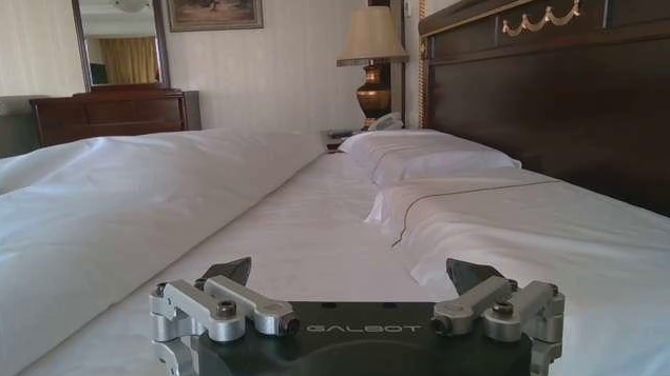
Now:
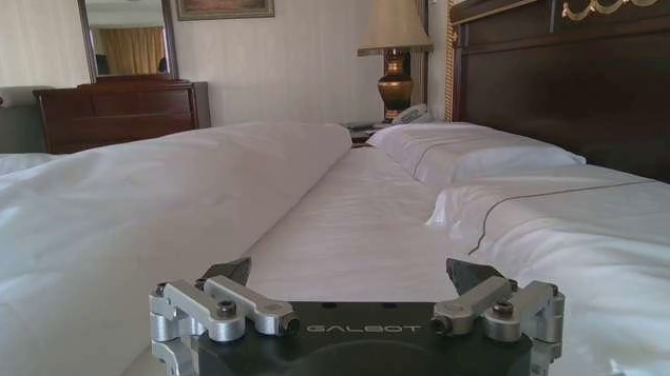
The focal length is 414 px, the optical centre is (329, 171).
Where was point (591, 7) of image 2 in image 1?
[523, 25]
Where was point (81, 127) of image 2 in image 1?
[75, 135]
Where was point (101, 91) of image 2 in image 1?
[95, 99]
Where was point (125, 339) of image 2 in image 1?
[71, 307]
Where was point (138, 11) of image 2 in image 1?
[136, 21]
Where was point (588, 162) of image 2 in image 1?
[522, 166]
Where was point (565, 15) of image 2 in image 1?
[505, 31]
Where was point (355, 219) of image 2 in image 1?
[304, 217]
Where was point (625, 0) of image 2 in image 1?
[546, 20]
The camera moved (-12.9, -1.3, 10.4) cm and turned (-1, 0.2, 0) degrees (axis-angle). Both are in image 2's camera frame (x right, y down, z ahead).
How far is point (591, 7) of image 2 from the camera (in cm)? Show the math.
Match in image 1: (523, 25)
Lens distortion: small
With the camera's turn undone = (523, 25) rotated by (1, -0.2, 0) degrees = (522, 17)
Parallax in x = 522 - 591 = -69 px
Pixels from centre = 522 - 329 = 193 px
Depth = (focal length * move right - pixels from centre * move ahead) / parallax = (414 * (-12.9) - 193 * 10.4) / (-69) = (-5340.6 - 2007.2) / (-69) = -7347.8 / (-69) = 106.5 cm
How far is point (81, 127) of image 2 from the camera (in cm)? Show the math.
Match in image 1: (75, 135)
Lens distortion: small
With the camera's turn undone = (75, 135) rotated by (1, -0.2, 0) degrees = (73, 128)
Parallax in x = 73 - 81 = -8 px, too small to triangulate
Depth ~ 310.5 cm
